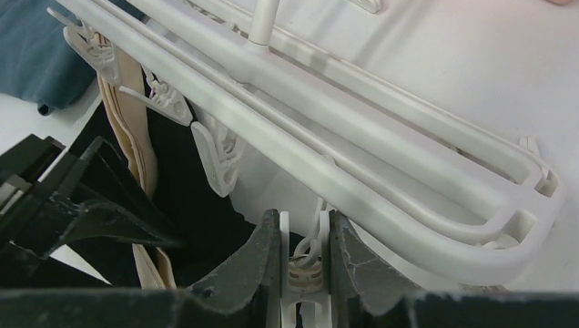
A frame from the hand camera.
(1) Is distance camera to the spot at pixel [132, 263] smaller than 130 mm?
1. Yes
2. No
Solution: 2
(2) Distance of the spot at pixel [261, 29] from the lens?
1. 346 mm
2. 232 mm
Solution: 2
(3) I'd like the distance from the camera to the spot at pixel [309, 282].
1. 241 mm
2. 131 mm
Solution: 2
